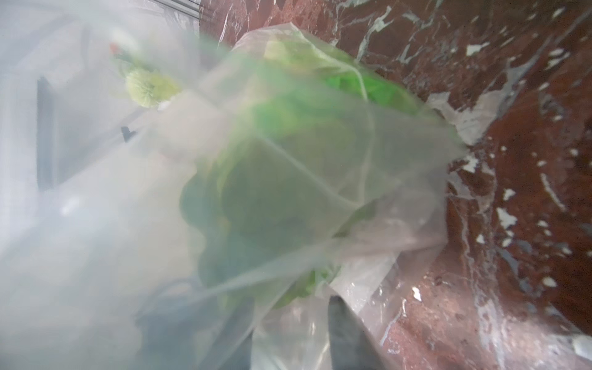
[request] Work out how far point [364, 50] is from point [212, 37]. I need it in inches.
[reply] Roughly 19.3in.
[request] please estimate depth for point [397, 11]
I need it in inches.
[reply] 5.9in.
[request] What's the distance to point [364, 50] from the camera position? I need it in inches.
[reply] Somewhere near 6.7in.
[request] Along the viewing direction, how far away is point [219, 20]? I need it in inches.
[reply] Approximately 18.7in.
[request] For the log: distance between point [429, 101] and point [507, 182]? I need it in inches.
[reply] Close to 2.4in.
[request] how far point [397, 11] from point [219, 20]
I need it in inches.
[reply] ~18.5in
